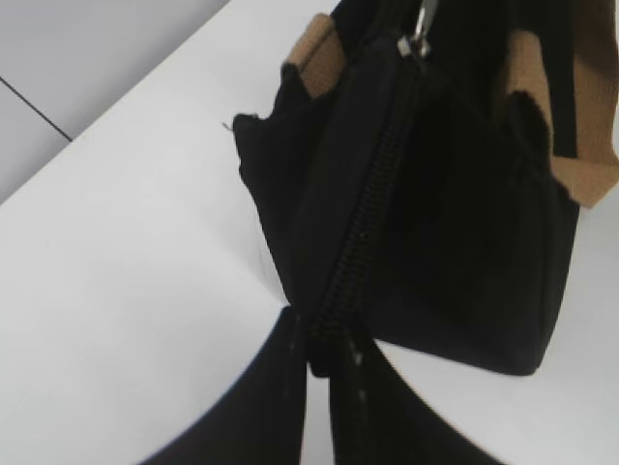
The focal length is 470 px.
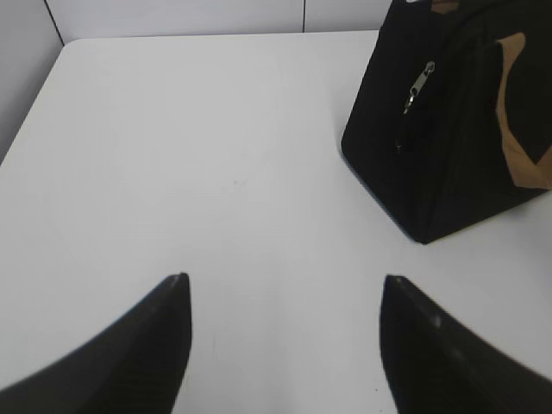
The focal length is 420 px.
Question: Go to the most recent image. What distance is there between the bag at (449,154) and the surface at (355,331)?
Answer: 16.2 cm

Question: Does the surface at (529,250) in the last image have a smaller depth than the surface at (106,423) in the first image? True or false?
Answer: false

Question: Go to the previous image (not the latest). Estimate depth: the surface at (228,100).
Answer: 39.1 cm

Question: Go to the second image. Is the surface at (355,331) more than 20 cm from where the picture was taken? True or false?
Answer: true

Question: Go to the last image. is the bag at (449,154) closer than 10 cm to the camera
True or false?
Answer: false

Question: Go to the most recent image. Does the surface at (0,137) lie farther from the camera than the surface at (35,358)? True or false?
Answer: true

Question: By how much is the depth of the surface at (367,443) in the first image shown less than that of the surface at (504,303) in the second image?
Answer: 30.4 cm

